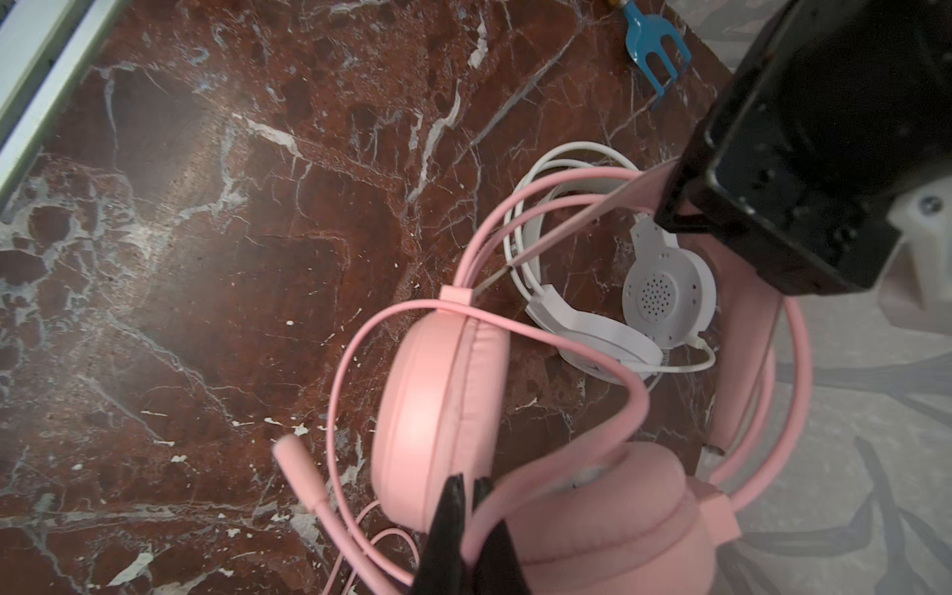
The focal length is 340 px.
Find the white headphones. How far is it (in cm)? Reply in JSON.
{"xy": [669, 296], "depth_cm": 33.6}
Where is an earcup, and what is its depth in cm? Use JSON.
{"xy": [441, 405], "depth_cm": 13.1}
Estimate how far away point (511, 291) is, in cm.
34.8
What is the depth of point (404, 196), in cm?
30.8
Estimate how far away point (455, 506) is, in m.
0.079
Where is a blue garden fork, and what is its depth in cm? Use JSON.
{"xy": [649, 28], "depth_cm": 39.0}
